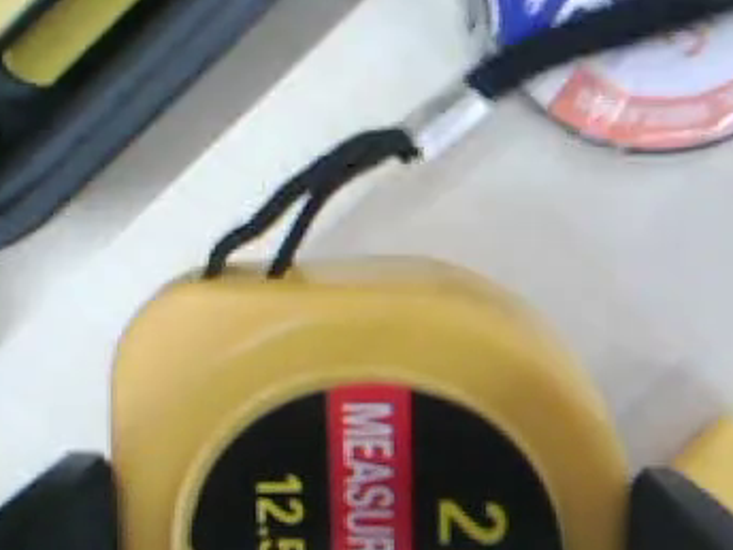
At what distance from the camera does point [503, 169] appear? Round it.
around 16 cm

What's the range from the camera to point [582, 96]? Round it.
around 14 cm

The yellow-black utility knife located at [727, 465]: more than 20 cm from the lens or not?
no

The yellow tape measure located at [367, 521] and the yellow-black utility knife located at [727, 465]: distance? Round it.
around 8 cm

